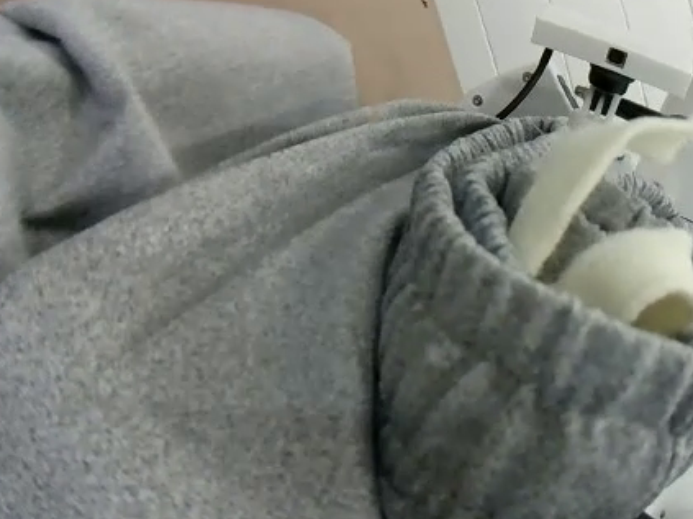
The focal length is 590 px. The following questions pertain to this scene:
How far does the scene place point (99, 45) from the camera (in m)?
0.148

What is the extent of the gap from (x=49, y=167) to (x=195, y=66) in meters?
0.069

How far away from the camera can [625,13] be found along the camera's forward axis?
1319 mm

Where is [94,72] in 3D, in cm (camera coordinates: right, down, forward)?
(-6.9, -5.0, 14.6)

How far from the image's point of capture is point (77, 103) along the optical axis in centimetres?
14.4

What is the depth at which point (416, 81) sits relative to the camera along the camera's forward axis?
1.531ft

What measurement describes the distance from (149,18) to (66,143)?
0.191ft

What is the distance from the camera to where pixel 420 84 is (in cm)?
48.0

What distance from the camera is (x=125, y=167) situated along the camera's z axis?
5.84 inches

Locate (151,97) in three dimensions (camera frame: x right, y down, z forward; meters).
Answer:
(-0.059, -0.049, 0.168)

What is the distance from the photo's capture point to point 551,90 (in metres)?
0.281

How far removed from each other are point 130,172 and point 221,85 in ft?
0.198

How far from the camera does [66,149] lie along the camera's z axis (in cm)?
13.8

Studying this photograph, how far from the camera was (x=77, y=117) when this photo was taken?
0.471 feet

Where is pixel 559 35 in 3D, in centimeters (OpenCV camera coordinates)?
(9.8, -10.5, 25.1)

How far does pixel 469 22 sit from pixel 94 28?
4.761ft
